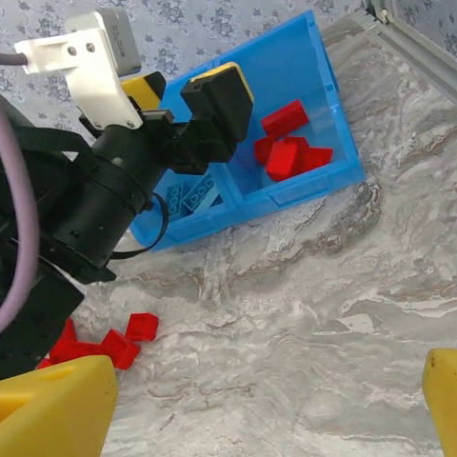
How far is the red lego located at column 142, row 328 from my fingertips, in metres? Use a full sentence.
Right now, the red lego located at column 142, row 328 is 0.411 meters from the gripper tips.
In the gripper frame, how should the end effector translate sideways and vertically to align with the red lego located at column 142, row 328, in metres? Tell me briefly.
Move 0.153 meters left and 0.239 meters down.
